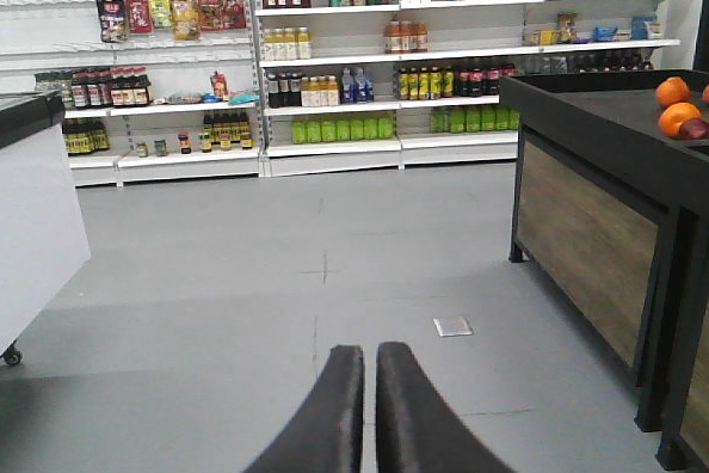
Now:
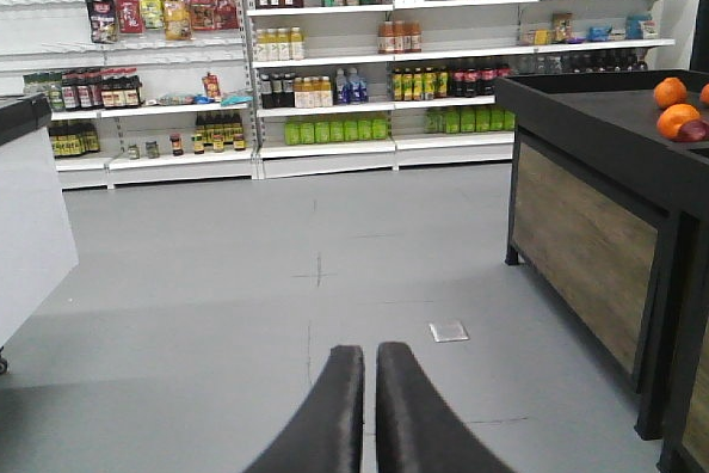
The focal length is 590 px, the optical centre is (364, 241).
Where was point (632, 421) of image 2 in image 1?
[632, 413]
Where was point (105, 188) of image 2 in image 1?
[114, 185]
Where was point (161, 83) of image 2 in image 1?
[170, 81]
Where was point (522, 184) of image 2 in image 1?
[526, 182]
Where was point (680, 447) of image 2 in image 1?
[679, 438]
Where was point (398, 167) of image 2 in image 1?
[403, 166]
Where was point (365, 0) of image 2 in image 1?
[372, 0]
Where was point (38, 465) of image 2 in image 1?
[51, 453]
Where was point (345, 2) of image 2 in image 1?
[352, 3]
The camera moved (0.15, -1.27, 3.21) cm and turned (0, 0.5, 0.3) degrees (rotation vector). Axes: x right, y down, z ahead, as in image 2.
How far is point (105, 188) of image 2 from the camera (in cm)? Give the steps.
In image 1: (114, 185)
Lens distortion: small
With the camera's turn undone = (114, 185) rotated by (0, -0.5, -0.3) degrees = (108, 186)
Disparity in x = 108 - 105 = 3 px, too small to triangulate
Estimated depth: about 386.5 cm
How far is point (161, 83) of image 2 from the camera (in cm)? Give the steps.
In image 1: (170, 81)
Lens distortion: small
With the camera's turn undone = (170, 81) rotated by (0, -0.5, -0.3) degrees = (163, 82)
Disparity in x = 163 - 161 = 2 px, too small to triangulate
Estimated depth: about 399.0 cm
